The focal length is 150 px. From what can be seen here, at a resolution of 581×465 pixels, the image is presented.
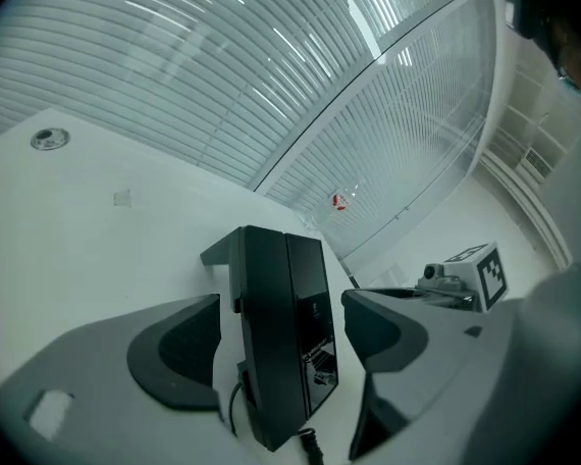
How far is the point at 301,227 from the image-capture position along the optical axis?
0.482m

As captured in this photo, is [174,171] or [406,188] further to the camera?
[406,188]

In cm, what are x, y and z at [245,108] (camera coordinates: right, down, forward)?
(-9.2, -25.7, 25.4)

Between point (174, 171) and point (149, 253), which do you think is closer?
point (149, 253)

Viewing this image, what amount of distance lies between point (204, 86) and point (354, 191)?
0.449 m

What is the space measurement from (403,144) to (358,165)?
25.2 cm

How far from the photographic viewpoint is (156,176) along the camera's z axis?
0.574ft

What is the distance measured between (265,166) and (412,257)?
2.012 metres

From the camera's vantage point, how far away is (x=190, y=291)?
0.138 metres

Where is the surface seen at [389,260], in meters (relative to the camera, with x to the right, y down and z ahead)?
(1.192, 0.349, 1.685)

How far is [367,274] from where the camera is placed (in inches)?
65.20

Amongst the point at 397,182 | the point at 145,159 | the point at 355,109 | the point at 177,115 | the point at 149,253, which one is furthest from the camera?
the point at 397,182

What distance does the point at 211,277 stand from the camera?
0.167 metres

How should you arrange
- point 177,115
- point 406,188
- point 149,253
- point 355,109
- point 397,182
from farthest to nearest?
point 406,188 → point 397,182 → point 355,109 → point 177,115 → point 149,253

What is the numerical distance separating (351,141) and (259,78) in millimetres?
325

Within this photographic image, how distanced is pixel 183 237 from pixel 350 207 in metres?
0.692

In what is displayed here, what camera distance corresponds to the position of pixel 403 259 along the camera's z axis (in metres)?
1.659

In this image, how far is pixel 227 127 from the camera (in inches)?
10.68

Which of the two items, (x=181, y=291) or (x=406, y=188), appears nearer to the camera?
(x=181, y=291)

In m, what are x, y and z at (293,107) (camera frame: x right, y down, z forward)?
(0.009, -0.286, 0.290)

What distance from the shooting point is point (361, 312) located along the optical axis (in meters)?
0.082

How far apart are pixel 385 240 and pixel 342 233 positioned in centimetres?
77.3

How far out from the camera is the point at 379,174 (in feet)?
1.982
